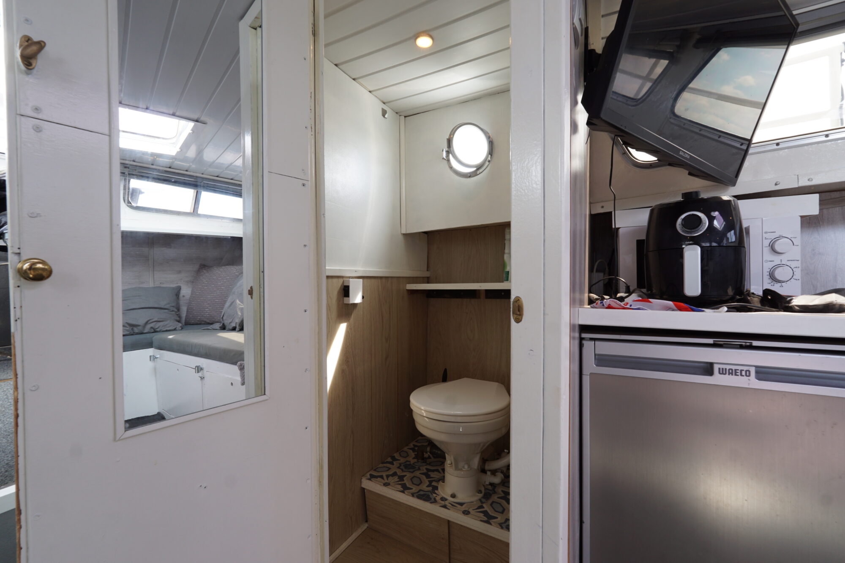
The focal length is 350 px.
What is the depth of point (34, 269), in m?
0.49
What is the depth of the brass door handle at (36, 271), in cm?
51.3
